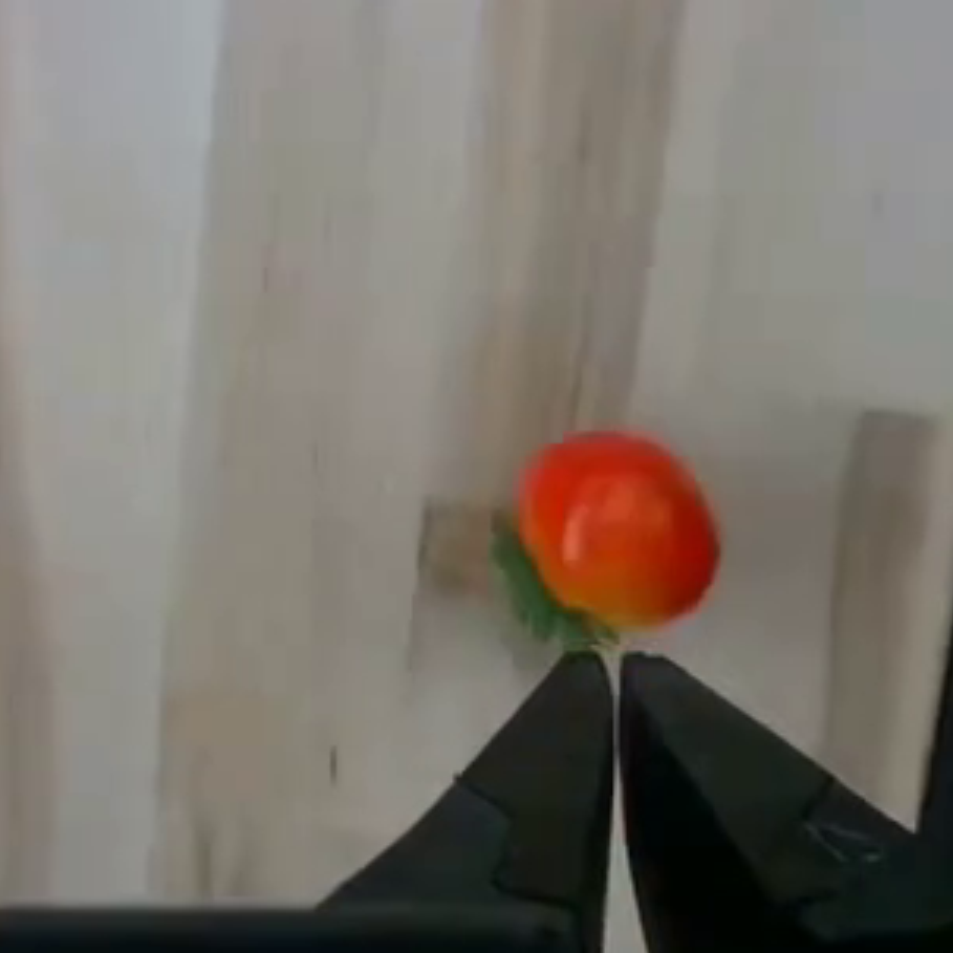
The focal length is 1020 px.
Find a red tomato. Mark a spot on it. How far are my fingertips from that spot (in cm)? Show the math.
Where the fingertips would meet: at (616, 694), depth ≈ 11.0 cm
Red tomato: at (621, 539), depth ≈ 15.3 cm
Ahead = object depth - fingertip depth = 15.3 - 11.0 = 4.3 cm
Right of the fingertips ≈ 0.5 cm
Down from the fingertips ≈ -1.6 cm
Distance = √(ahead² + right² + down²) = √(4.3² + 0.5² + (-1.6)²) = 4.6 cm
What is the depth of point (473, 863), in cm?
6.2
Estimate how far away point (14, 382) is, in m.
0.180
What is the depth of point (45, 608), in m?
0.185
